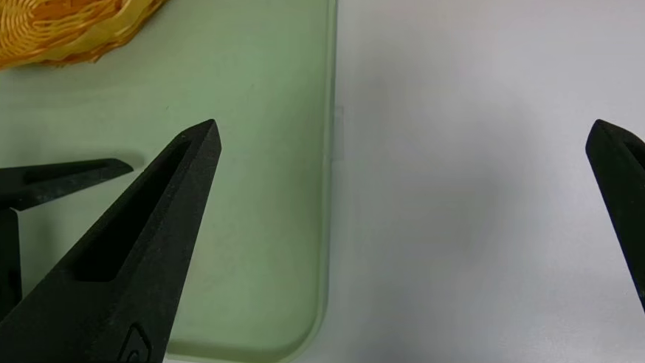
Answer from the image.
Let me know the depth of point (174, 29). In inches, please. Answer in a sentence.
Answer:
The camera sees point (174, 29) at a depth of 12.5 in.
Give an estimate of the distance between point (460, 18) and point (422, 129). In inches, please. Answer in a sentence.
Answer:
The actual distance between point (460, 18) and point (422, 129) is close to 2.5 in.
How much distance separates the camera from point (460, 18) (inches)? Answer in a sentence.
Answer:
The distance from the camera to point (460, 18) is 9.9 in.
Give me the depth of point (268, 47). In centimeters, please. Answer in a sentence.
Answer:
Seen from the camera, point (268, 47) lies at a depth of 29.0 cm.
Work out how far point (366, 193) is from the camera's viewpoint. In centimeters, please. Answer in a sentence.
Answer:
The distance between the lens and point (366, 193) is 25.6 cm.
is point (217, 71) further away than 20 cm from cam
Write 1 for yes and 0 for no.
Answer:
1
